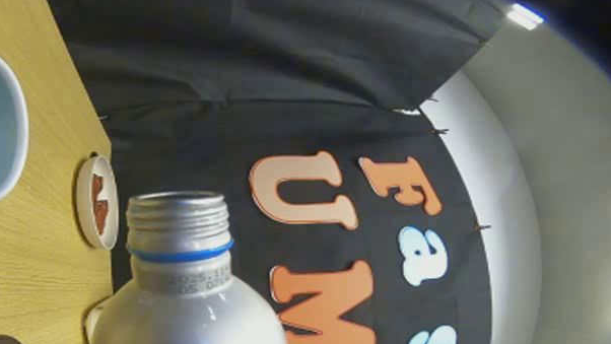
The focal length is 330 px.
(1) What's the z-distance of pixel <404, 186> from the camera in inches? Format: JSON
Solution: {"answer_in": 38.9}
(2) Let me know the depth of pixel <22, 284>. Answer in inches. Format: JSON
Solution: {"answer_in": 7.6}
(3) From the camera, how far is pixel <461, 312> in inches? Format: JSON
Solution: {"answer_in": 34.7}
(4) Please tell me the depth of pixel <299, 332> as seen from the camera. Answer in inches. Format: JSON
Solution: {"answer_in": 27.8}
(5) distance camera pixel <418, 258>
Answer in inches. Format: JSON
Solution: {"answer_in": 35.4}
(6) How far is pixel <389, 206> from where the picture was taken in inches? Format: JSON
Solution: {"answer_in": 36.8}
